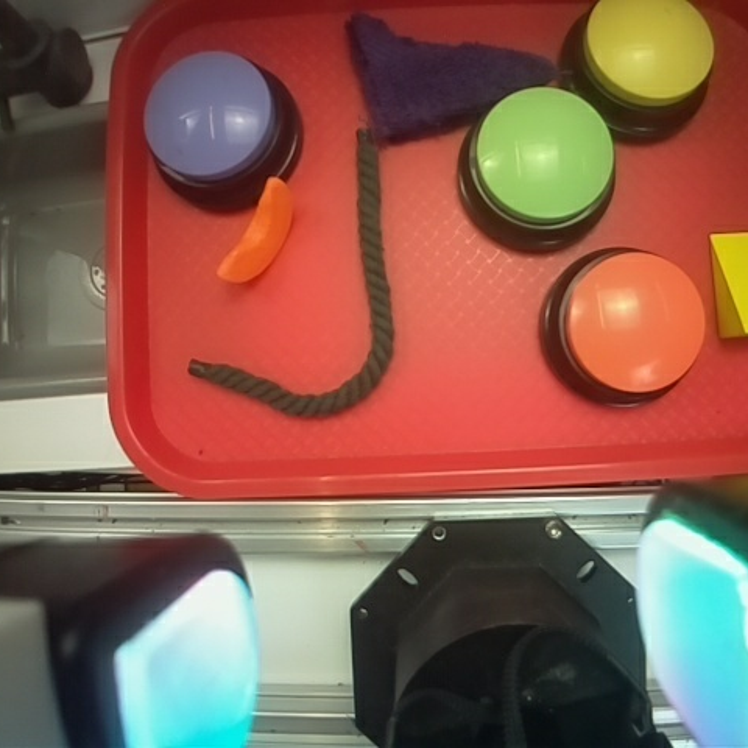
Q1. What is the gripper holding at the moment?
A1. Nothing

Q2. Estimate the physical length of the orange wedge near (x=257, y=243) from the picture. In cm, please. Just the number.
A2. 5.7

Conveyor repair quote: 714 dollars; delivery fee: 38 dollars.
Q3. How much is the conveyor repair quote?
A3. 714 dollars

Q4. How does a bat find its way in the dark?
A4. Most bats use echolocation, making high-pitched calls and listening for the echoes.

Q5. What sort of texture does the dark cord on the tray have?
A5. Twisted, rope-like strands

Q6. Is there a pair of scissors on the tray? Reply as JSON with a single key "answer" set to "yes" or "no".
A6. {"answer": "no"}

